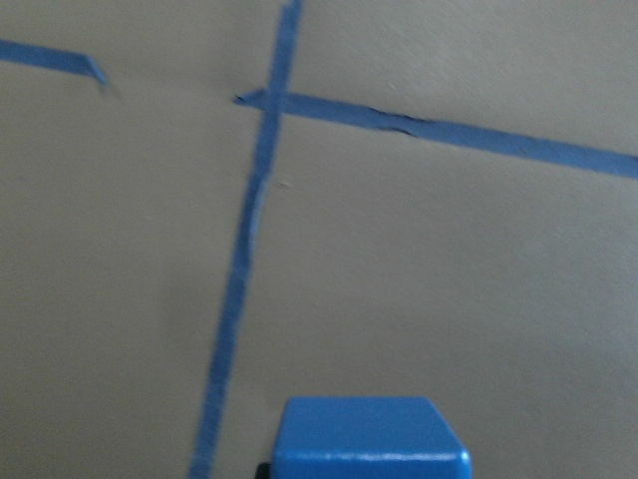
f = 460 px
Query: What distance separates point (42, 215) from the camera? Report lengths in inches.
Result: Depth: 8.5in.
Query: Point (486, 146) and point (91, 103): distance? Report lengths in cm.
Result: roughly 18.6cm
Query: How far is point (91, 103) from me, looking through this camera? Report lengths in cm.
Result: Roughly 21.8cm.
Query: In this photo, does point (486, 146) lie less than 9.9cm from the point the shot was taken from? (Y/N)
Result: N.
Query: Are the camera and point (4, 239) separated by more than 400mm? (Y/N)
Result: N.
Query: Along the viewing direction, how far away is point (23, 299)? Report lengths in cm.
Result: Estimated at 21.5cm.
